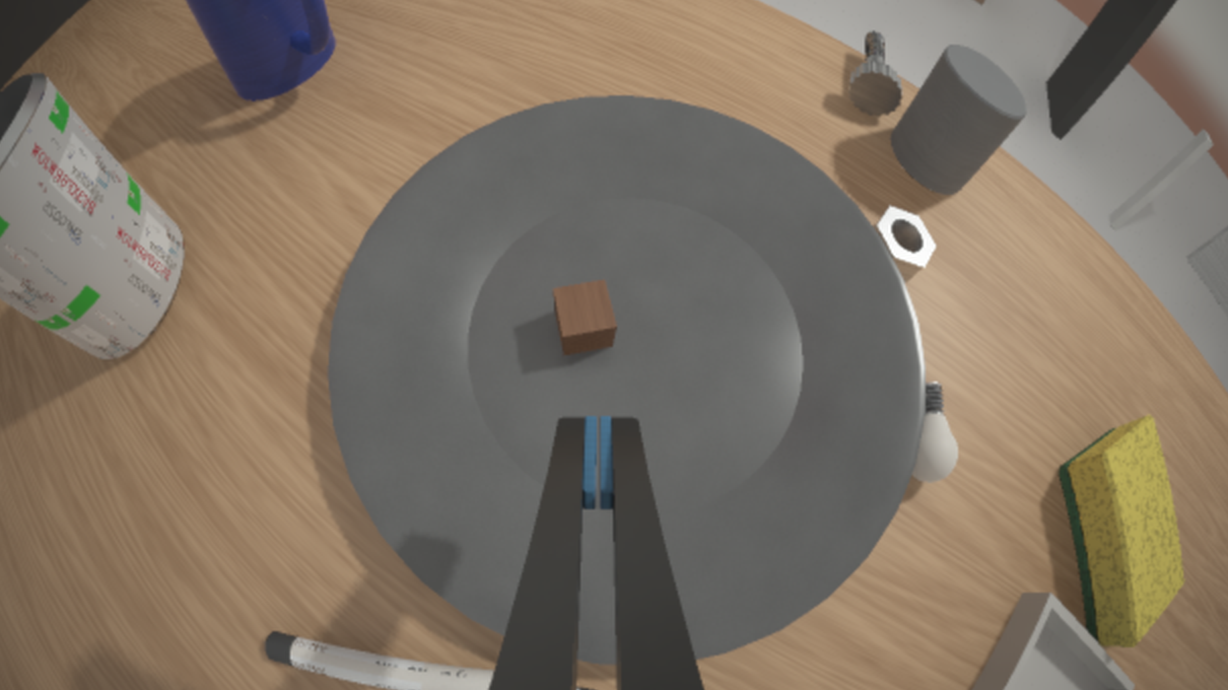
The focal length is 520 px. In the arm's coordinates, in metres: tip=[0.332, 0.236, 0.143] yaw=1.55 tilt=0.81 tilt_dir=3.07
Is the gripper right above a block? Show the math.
Block: pixel (585, 317)
Spot straight below the gripper: (588, 468)
Gap right in the image ≈ -0.002 m
Gap up in the image ≈ 0.043 m
Image right, in the arm's axes = (cos(yaw), sin(yaw)) = (cos(1.55), sin(1.55)) = (0.021, 1.000)
Image up, in the arm's axes = (-sin(yaw), cos(yaw)) = (-1.000, 0.021)
Move = gap right × image right + gap up × image up = -0.002 × (0.021, 1.000) + 0.043 × (-1.000, 0.021) = (-0.043, -0.001) m
Goal = tip + move = (0.332, 0.236) + (-0.043, -0.001) = (0.289, 0.235) m
Distance to move = √((-0.043)² + (-0.001)²) = 0.043 m
Lined up (within 0.02 m)? 0.043 ≥ 0.02, so no
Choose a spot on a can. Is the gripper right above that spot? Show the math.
Can: pixel (67, 224)
Spot straight below the gripper: (588, 468)
Gap right in the image ≈ -0.179 m
Gap up in the image ≈ 0.053 m
Image right, in the arm's axes = (cos(yaw), sin(yaw)) = (cos(1.55), sin(1.55)) = (0.021, 1.000)
Image up, in the arm's axes = (-sin(yaw), cos(yaw)) = (-1.000, 0.021)
Move = gap right × image right + gap up × image up = -0.179 × (0.021, 1.000) + 0.053 × (-1.000, 0.021) = (-0.057, -0.178) m
Goal = tip + move = (0.332, 0.236) + (-0.057, -0.178) = (0.275, 0.058) m
Distance to move = √((-0.057)² + (-0.178)²) = 0.187 m
Lined up (within 0.02 m)? 0.187 ≥ 0.02, so no
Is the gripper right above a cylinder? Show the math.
Cylinder: pixel (957, 120)
Spot straight below the gripper: (588, 468)
Gap right in the image ≈ 0.157 m
Gap up in the image ≈ 0.131 m
Image right, in the arm's axes = (cos(yaw), sin(yaw)) = (cos(1.55), sin(1.55)) = (0.021, 1.000)
Image up, in the arm's axes = (-sin(yaw), cos(yaw)) = (-1.000, 0.021)
Move = gap right × image right + gap up × image up = 0.157 × (0.021, 1.000) + 0.131 × (-1.000, 0.021) = (-0.128, 0.160) m
Goal = tip + move = (0.332, 0.236) + (-0.128, 0.160) = (0.204, 0.396) m
Distance to move = √((-0.128)² + 0.160²) = 0.205 m
Lined up (within 0.02 m)? 0.205 ≥ 0.02, so no
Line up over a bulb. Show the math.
Bulb: pixel (934, 439)
Spot straight below the gripper: (588, 468)
Gap right in the image ≈ 0.115 m
Gap up in the image ≈ 0.002 m
Image right, in the arm's axes = (cos(yaw), sin(yaw)) = (cos(1.55), sin(1.55)) = (0.021, 1.000)
Image up, in the arm's axes = (-sin(yaw), cos(yaw)) = (-1.000, 0.021)
Move = gap right × image right + gap up × image up = 0.115 × (0.021, 1.000) + 0.002 × (-1.000, 0.021) = (0.000, 0.115) m
Goal = tip + move = (0.332, 0.236) + (0.000, 0.115) = (0.332, 0.351) m
Distance to move = √(0.000² + 0.115²) = 0.115 m
Lined up already (within 0.02 m)? 0.115 ≥ 0.02, so no
